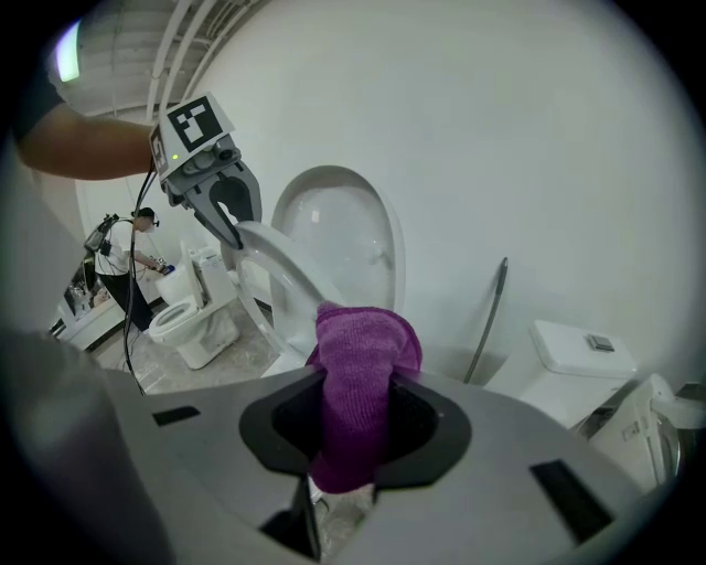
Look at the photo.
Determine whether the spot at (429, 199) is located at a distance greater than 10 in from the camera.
Yes
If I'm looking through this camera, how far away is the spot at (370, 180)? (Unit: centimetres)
About 27.3 cm from the camera.
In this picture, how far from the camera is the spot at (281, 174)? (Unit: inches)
The depth is 29.2 in.
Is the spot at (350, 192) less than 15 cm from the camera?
No
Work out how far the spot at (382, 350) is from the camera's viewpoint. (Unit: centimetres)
Around 8.4 cm.
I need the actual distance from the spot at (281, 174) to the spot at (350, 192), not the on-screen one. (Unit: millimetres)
Looks like 680 mm.
